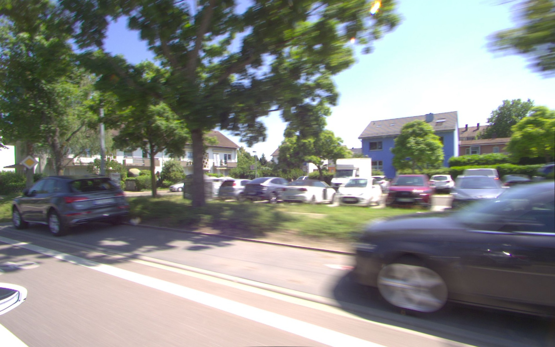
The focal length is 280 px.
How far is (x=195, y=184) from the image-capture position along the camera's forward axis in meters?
9.09

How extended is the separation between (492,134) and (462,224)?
228 feet

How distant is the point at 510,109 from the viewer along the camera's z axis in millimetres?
65461

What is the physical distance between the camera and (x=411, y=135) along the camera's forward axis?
29685 millimetres

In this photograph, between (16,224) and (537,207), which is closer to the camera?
(537,207)

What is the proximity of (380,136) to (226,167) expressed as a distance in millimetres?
26636

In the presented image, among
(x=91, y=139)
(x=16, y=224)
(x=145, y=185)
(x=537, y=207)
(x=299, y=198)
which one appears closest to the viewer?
(x=537, y=207)

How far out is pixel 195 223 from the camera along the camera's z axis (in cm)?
800

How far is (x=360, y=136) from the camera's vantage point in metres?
43.3

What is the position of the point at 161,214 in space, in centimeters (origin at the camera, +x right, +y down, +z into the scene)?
(-394, 117, 963)

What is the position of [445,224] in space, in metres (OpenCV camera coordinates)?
(1.90, 0.50, 3.23)

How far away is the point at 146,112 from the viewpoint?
13.2 meters

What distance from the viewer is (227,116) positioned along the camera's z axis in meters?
9.83

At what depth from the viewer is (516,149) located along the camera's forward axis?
23250mm

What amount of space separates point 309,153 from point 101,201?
99.4ft

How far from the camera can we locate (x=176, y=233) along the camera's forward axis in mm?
7825

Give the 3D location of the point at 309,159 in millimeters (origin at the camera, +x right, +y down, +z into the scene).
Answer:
(3390, -2018, 30594)

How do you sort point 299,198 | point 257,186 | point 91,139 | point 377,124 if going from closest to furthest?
point 299,198 → point 257,186 → point 91,139 → point 377,124

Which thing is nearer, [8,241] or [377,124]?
[8,241]

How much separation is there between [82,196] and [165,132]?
39.5 ft

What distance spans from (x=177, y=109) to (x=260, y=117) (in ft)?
20.2

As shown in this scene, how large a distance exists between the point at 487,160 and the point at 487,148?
107 feet

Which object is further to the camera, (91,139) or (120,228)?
(91,139)
